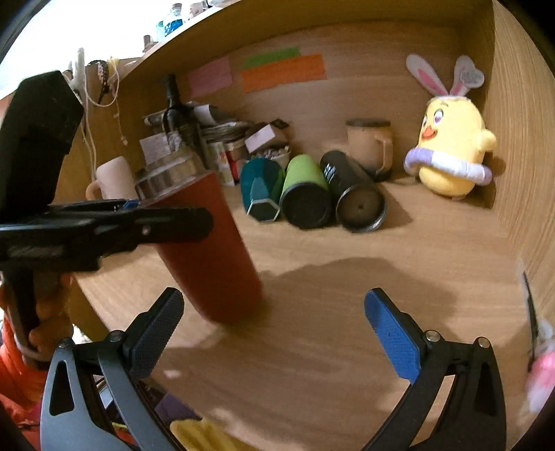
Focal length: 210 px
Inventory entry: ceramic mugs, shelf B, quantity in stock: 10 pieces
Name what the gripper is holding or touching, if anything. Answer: A red cylindrical container
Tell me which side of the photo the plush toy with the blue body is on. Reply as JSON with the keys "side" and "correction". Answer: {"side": "right", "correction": "The plush toy's body is yellow, not blue."}
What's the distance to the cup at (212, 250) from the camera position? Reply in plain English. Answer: About 12.8 cm from the camera.
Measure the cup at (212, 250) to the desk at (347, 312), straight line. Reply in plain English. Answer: Close to 11.8 cm.
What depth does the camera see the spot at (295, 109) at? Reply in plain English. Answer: It's roughly 43.9 cm from the lens.
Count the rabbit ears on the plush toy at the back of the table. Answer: The plush toy has two rabbit ears.
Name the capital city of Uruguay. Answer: Montevideo
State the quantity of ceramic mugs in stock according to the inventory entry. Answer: There are 10 pieces of ceramic mugs in stock.
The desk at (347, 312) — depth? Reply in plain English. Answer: About 16.0 cm.
